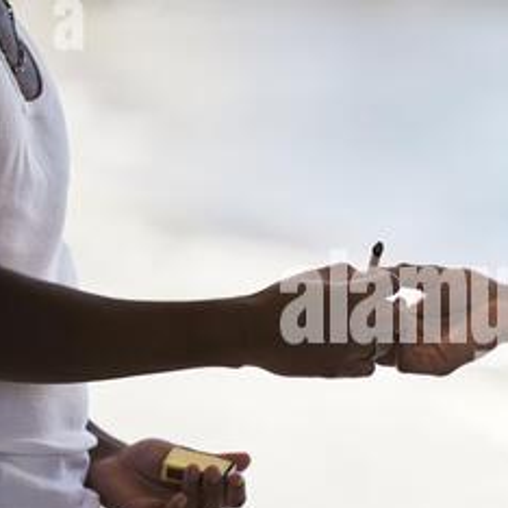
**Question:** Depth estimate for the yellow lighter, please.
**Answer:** around 1.38 meters

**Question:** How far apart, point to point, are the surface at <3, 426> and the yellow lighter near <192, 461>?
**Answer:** around 0.18 meters

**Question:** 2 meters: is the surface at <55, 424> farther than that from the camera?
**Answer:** no

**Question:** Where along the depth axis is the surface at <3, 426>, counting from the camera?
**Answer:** around 1.24 meters

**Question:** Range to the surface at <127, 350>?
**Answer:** around 1.23 meters

